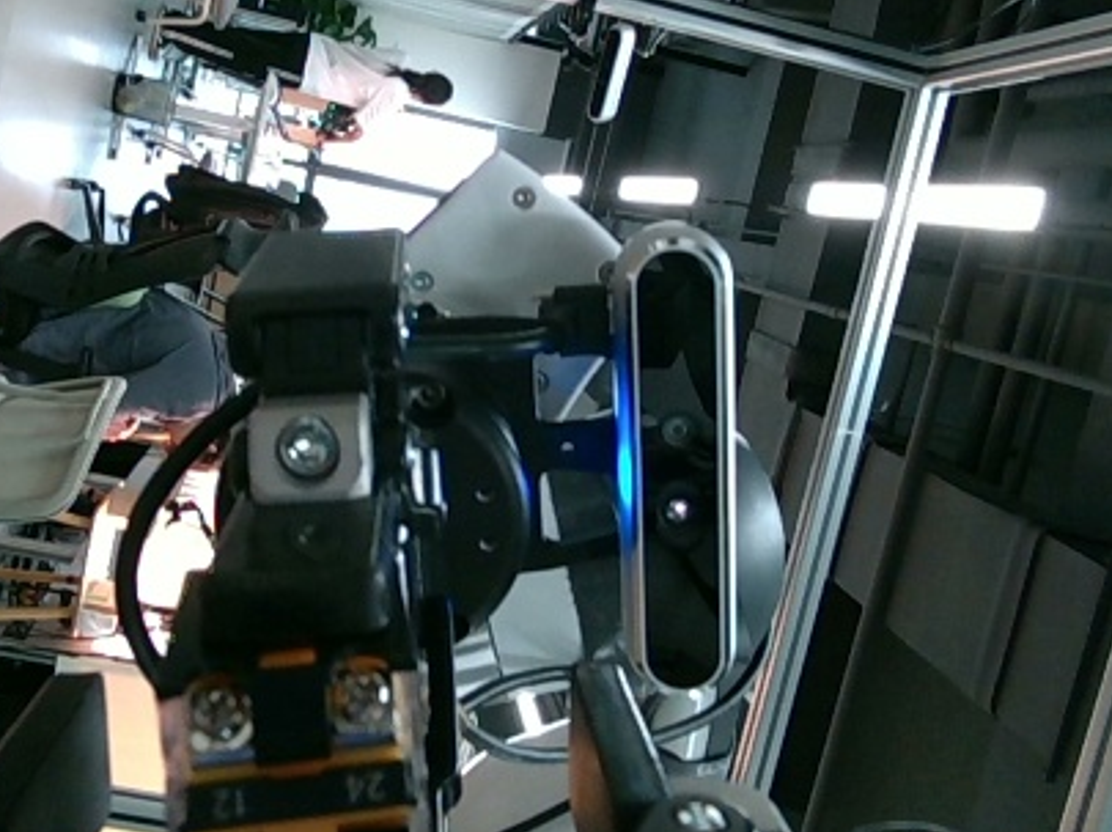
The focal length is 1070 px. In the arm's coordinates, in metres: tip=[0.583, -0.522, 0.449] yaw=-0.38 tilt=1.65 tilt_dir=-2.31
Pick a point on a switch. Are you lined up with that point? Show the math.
Switch: pixel (306, 794)
Going straight down, the gripper lands: left of the picture
Gap right in the picture ≈ 0.005 m
Gap up in the picture ≈ 0.022 m
Picture right, in the arm's axes = (cos(yaw), sin(yaw)) = (cos(-0.38), sin(-0.38)) = (0.929, -0.371)
Picture up, in the arm's axes = (-sin(yaw), cos(yaw)) = (0.371, 0.929)
Move = gap right × picture right + gap up × picture up = 0.005 × (0.929, -0.371) + 0.022 × (0.371, 0.929) = (0.013, 0.019) m
New position = tip + move = (0.583, -0.522) + (0.013, 0.019) = (0.596, -0.503) m
Distance to move = √(0.013² + 0.019²) = 0.023 m
Lined up (within 0.02 m)? 0.023 ≥ 0.02, so no
